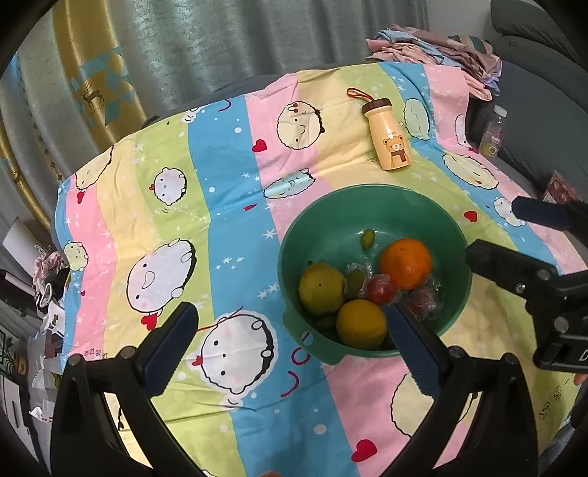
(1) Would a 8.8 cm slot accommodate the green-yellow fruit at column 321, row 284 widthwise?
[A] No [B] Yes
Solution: [B]
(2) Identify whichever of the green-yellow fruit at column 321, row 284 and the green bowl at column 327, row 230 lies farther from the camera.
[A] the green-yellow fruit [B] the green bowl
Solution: [B]
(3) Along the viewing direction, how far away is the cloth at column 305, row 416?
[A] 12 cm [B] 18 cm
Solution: [B]
